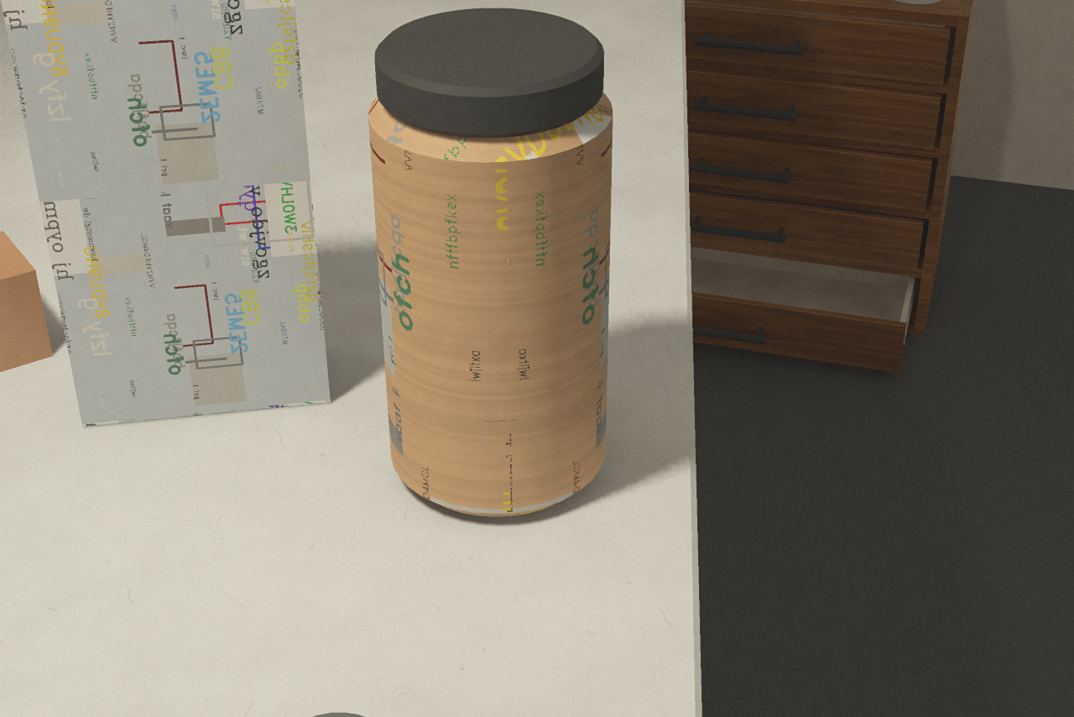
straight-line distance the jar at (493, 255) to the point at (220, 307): 12.8 cm.
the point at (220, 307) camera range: 54.0 cm.
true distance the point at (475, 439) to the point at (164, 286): 12.4 cm.
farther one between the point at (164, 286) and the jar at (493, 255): The point at (164, 286).
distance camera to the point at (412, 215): 45.6 cm.
